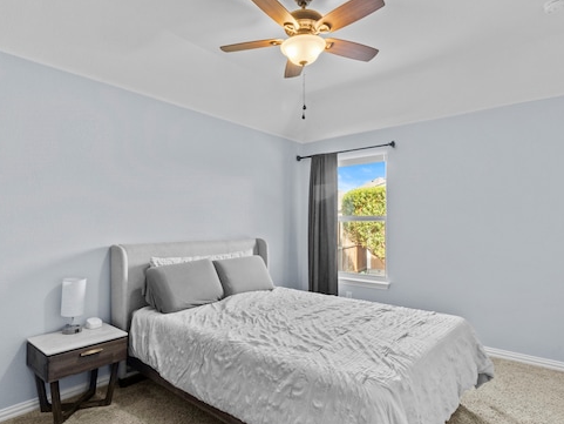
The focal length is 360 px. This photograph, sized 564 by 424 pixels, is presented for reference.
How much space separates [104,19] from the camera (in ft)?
8.10

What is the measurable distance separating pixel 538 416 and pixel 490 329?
1183mm

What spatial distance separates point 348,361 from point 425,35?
2468 mm

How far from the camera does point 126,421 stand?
2302mm

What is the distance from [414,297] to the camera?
13.2ft

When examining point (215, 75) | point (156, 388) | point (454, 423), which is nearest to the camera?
point (454, 423)

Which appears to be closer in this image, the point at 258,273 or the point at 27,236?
the point at 27,236

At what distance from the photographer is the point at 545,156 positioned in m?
3.31

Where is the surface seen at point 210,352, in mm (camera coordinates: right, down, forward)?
(-440, 863, 2146)

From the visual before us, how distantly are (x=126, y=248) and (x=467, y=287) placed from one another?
3302 millimetres

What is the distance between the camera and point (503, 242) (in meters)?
3.49

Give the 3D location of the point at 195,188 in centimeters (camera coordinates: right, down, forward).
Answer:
(-90, -24, 364)

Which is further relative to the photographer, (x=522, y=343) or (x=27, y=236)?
(x=522, y=343)

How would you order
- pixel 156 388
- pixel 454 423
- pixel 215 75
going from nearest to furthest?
1. pixel 454 423
2. pixel 156 388
3. pixel 215 75

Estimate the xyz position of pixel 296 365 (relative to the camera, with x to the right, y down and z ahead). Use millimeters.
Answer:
(68, 770, 1770)

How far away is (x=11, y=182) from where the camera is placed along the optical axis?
2.38m

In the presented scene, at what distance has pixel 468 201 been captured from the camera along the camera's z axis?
3703mm

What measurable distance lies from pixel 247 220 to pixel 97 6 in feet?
8.31

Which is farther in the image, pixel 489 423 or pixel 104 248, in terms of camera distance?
pixel 104 248

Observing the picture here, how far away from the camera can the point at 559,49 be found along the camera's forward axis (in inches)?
115

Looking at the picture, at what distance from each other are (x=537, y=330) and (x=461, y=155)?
5.84 ft

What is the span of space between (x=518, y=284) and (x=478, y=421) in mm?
1561

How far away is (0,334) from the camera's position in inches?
90.1
